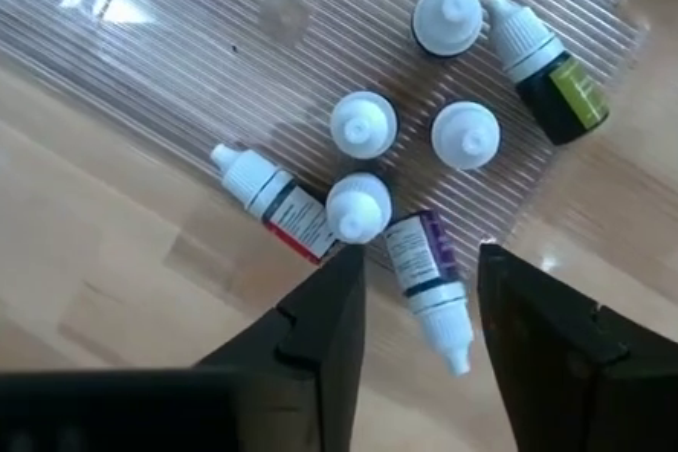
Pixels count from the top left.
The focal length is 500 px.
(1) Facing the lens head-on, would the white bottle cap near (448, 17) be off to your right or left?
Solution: Left
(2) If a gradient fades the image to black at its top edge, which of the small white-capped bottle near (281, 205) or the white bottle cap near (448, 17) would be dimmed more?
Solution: The white bottle cap
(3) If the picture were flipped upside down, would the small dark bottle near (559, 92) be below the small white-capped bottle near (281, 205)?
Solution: Yes
